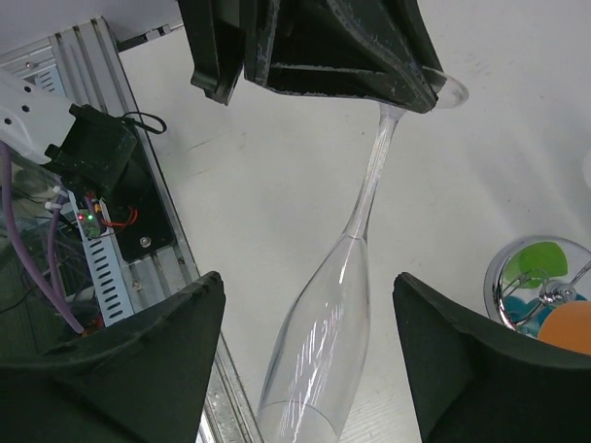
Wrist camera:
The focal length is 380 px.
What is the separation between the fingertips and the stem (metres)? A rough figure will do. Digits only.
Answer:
0.10
